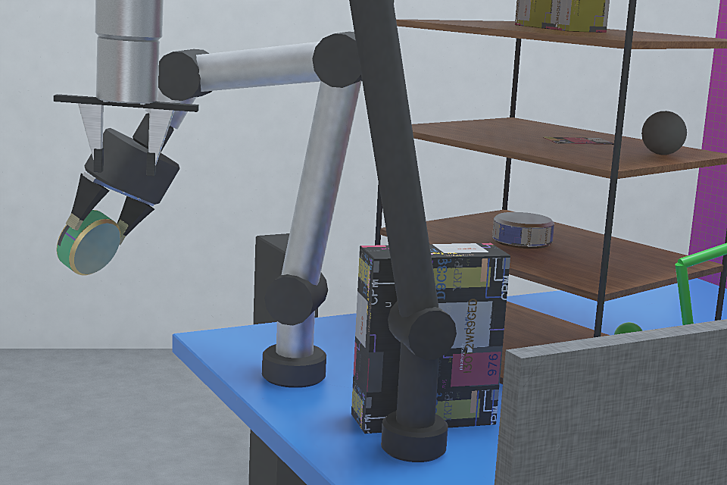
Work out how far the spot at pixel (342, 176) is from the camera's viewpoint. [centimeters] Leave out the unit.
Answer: 416
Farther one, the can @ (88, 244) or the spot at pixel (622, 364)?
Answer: can @ (88, 244)
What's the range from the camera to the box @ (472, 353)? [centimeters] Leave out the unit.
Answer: 128
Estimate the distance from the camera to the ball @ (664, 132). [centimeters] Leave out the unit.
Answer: 139
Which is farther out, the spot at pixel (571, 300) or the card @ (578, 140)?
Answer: spot at pixel (571, 300)
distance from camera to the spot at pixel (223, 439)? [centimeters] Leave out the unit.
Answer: 344
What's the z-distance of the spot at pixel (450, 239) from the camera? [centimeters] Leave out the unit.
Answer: 155
